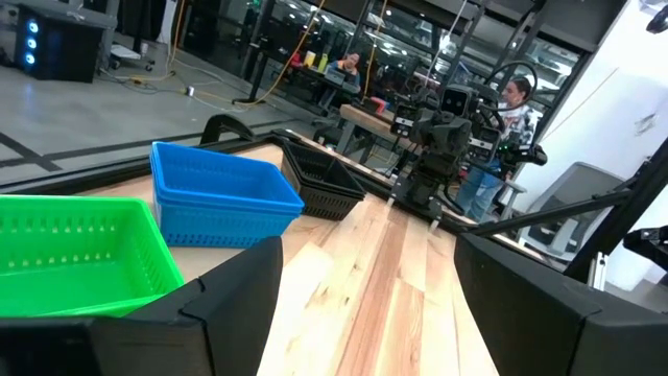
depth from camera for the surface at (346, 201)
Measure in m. 0.54 metres
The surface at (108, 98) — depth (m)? 2.99 metres
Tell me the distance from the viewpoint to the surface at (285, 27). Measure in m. 4.46 metres
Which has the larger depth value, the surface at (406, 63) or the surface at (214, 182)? the surface at (406, 63)
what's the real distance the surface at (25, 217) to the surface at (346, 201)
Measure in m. 0.38 metres
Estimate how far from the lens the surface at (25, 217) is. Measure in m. 0.25 metres
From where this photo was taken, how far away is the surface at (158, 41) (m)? 4.50 metres
